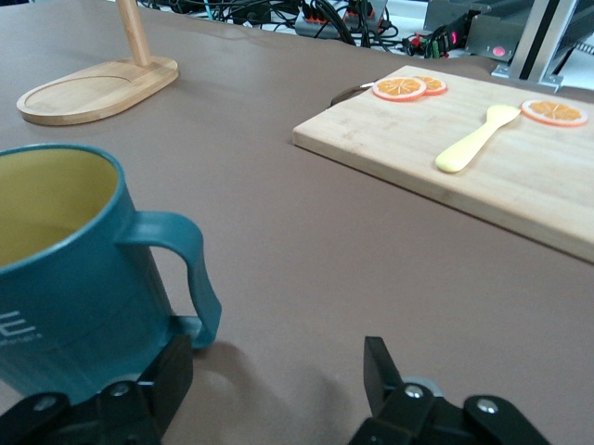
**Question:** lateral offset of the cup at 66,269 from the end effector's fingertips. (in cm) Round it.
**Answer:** It comes to 7 cm left.

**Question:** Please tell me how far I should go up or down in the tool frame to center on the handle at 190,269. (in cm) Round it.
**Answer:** Just 5 cm up.

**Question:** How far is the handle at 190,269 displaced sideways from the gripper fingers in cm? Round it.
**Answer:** Best guess: 3 cm left.

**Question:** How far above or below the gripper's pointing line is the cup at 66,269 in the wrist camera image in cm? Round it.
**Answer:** Jog 5 cm up.

